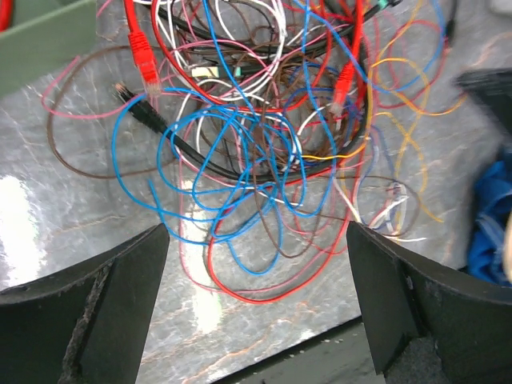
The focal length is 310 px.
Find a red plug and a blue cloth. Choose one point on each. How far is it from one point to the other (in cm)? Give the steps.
Red plug: at (145, 59), depth ≈ 20.7 cm
Blue cloth: at (493, 188), depth ≈ 41.8 cm
Difference across the image ≈ 39.9 cm
Depth difference = 41.8 − 20.7 = 21.1 cm
Straight-line distance = √(difference across the image² + depth difference²) = √(39.9² + 21.1²) = 45.1 cm
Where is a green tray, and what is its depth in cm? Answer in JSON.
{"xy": [50, 31], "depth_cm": 16.1}
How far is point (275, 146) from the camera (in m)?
0.28
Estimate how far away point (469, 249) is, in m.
0.45
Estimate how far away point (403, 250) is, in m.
0.11
